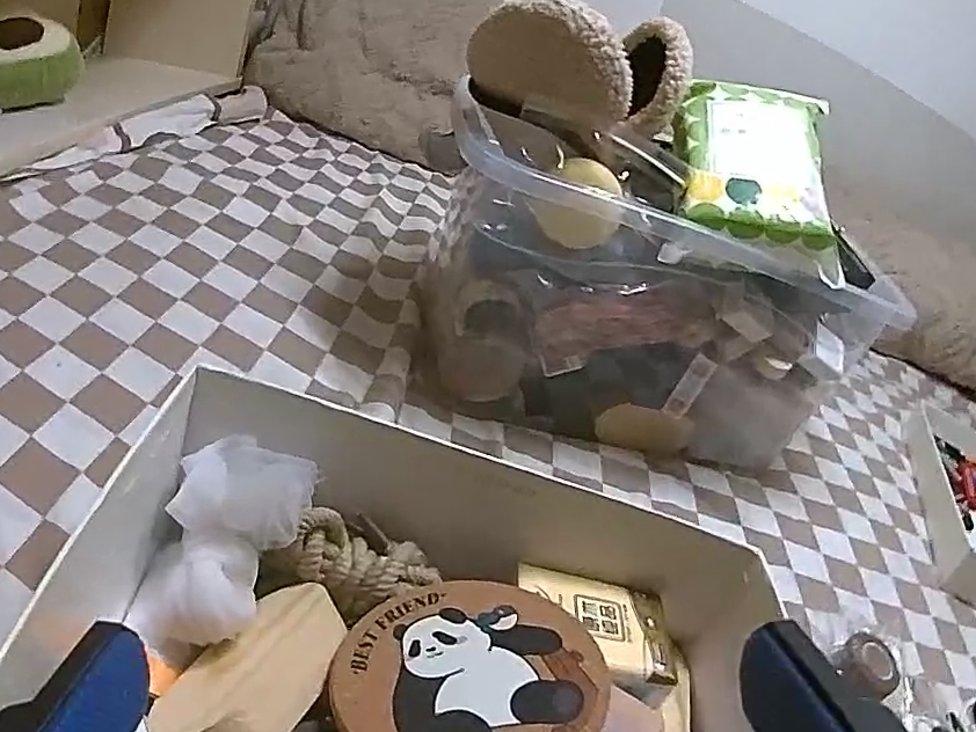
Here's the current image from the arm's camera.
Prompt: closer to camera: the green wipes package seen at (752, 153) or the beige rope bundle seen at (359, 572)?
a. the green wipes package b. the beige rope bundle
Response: b

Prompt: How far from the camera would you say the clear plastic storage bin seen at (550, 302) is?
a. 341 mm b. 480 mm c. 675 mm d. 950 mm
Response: b

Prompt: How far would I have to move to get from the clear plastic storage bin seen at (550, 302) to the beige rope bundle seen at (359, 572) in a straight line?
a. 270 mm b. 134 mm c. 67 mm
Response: a

